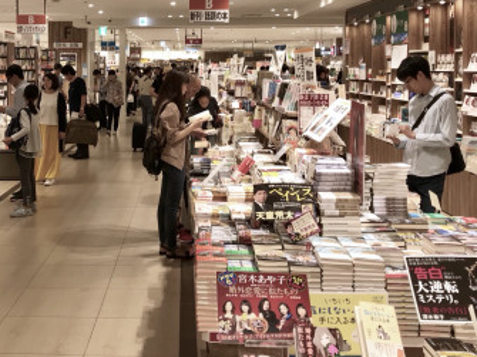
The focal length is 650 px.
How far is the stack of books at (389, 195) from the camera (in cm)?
323.8
